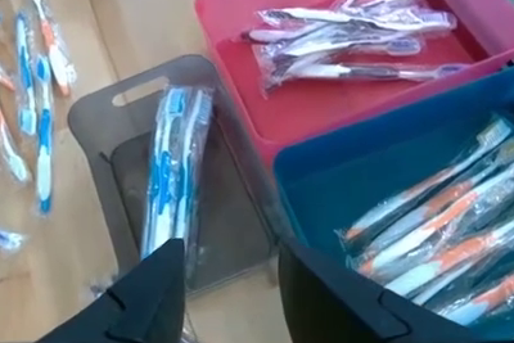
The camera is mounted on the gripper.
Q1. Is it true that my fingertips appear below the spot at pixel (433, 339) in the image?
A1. No.

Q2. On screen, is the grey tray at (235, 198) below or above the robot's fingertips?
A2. The grey tray at (235, 198) appears above the robot's fingertips in the picture.

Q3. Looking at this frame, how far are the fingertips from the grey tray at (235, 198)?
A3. Around 29 cm, I'd say.

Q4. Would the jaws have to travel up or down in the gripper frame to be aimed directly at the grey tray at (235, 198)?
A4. The gripper should go down.

